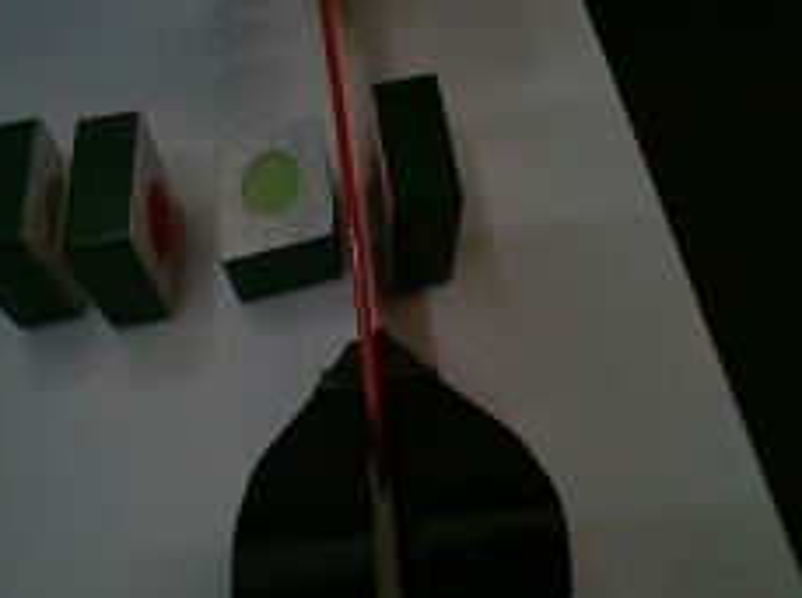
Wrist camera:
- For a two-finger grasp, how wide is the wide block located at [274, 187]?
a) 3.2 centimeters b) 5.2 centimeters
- a)
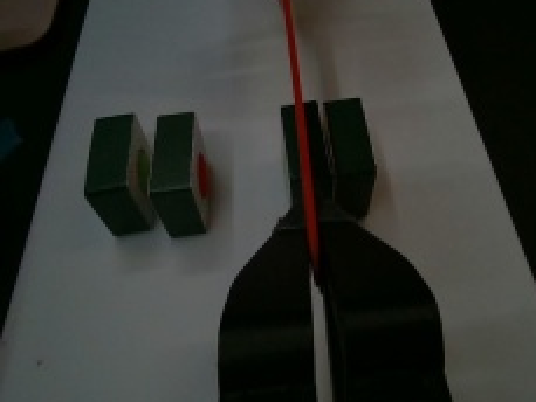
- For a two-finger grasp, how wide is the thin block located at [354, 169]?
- 1.8 centimeters
